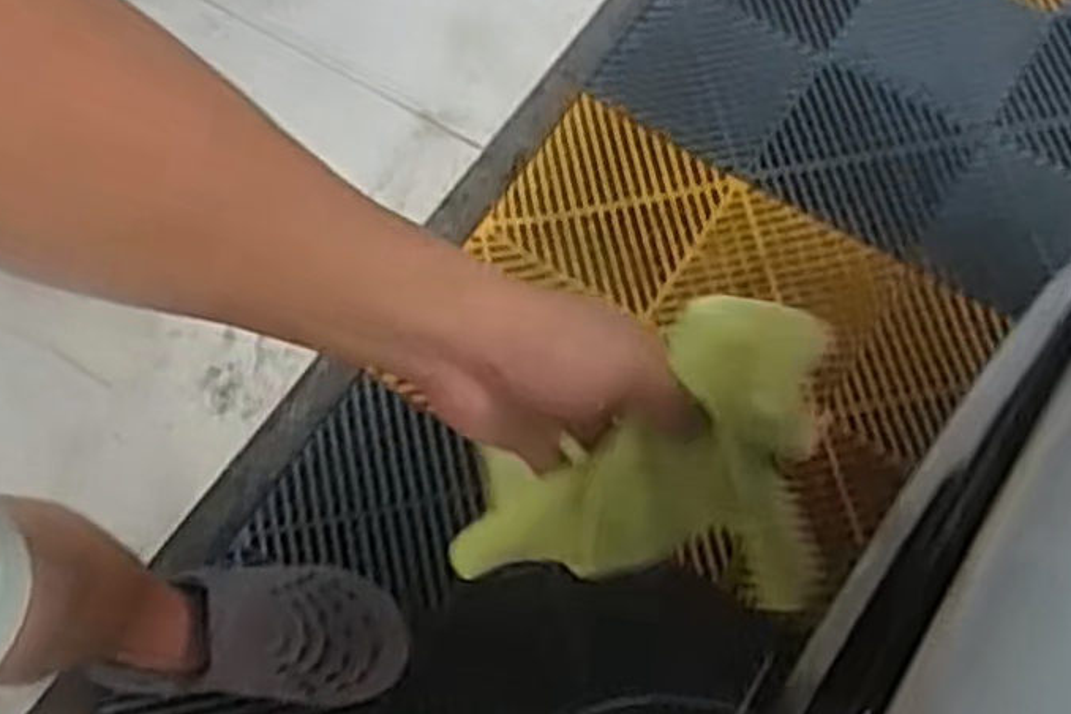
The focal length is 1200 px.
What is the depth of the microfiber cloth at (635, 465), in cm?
56.8
